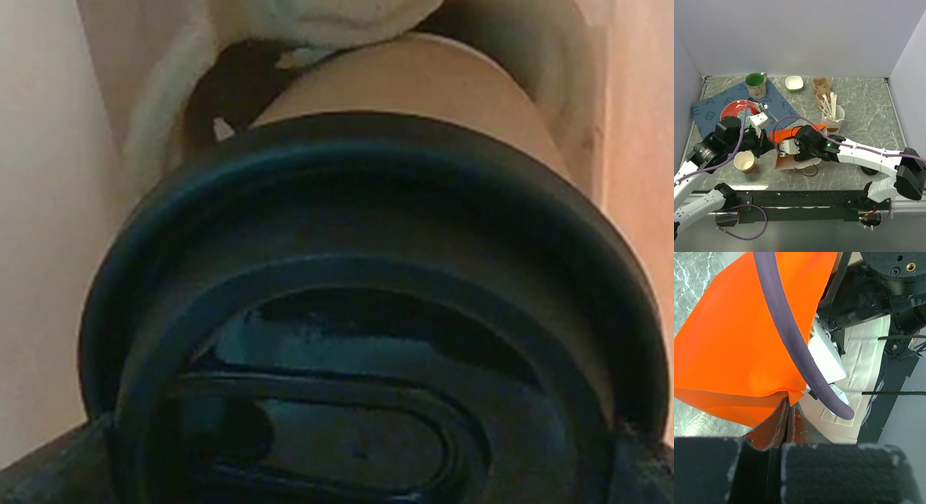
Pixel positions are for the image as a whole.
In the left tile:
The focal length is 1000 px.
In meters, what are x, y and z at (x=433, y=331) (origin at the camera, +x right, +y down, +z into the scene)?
(0.012, 0.010, 0.127)

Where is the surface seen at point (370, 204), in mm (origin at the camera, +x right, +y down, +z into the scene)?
(4, -6, 128)

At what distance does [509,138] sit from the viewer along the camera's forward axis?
158mm

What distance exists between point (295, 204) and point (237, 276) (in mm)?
13

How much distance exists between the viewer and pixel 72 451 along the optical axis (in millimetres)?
129

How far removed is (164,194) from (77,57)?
0.356ft

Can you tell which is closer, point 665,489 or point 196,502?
point 665,489

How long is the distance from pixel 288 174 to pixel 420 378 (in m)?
0.03

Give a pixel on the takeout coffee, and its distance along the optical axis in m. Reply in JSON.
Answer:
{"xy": [365, 406], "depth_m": 0.132}

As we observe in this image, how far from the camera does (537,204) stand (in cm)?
13.0

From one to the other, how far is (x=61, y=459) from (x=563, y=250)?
7.0cm

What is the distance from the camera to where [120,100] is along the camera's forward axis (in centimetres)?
24.2

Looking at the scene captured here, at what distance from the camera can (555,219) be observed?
0.13 m

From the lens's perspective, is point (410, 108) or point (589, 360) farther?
point (410, 108)

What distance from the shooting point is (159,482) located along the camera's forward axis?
0.14 m

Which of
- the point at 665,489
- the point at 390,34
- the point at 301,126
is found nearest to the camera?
the point at 665,489

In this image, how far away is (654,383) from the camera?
138 millimetres

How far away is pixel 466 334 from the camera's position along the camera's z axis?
0.415ft
